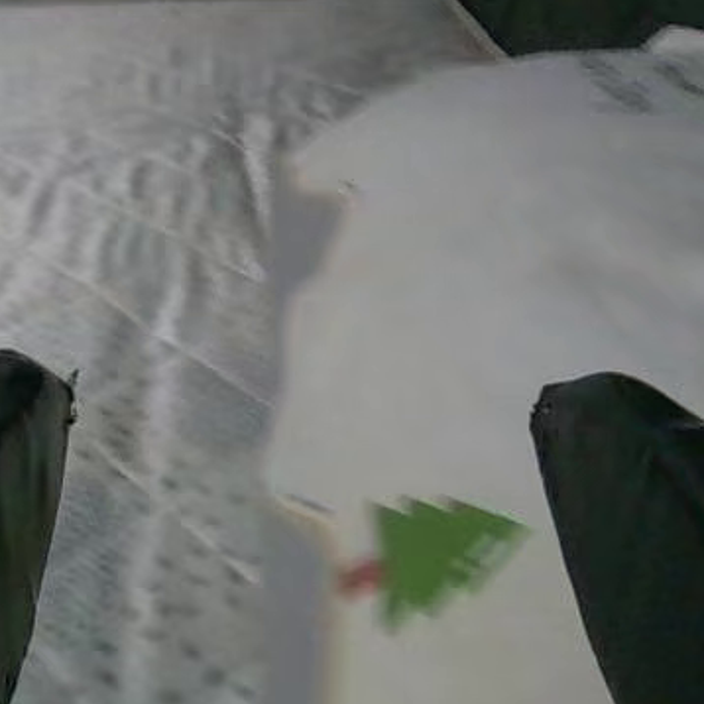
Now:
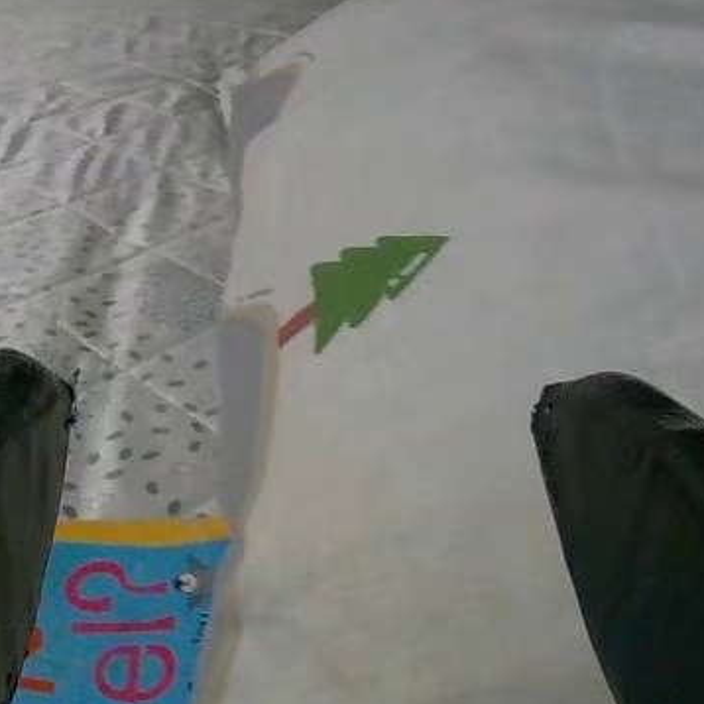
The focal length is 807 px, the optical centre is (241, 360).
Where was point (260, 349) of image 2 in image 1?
[318, 585]
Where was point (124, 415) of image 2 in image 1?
[163, 562]
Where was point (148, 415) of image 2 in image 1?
[186, 561]
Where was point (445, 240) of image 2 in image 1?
[519, 530]
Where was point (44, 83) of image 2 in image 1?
[67, 131]
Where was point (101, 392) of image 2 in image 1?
[138, 530]
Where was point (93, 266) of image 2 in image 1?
[125, 370]
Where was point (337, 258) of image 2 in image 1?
[401, 511]
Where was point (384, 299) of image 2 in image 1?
[455, 589]
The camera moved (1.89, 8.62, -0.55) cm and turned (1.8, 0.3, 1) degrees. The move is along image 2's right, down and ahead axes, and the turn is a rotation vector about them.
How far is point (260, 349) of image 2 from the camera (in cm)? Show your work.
Match in image 1: (318, 585)
Lens distortion: small
With the camera's turn undone = (318, 585) rotated by (-1.8, -0.3, -1) degrees = (319, 611)
Disparity in y = 611 - 349 = 262 px
Pixels from centre = 611 - 360 = 251 px
Depth = (focal length * move down - pixels from centre * move ahead) / disparity = (807 * 8.62 - 251 * (-0.55)) / 262 = (6956.34 - (-138.05)) / 262 = 7094.39 / 262 = 27.1 cm
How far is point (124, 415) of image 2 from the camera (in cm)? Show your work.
Match in image 1: (163, 562)
Lens distortion: small
With the camera's turn undone = (163, 562) rotated by (-1.8, -0.3, -1) degrees = (162, 591)
Disparity in y = 591 - 415 = 176 px
Pixels from centre = 591 - 360 = 231 px
Depth = (focal length * move down - pixels from centre * move ahead) / disparity = (807 * 8.62 - 231 * (-0.55)) / 176 = (6956.34 - (-127.05)) / 176 = 7083.39 / 176 = 40.2 cm
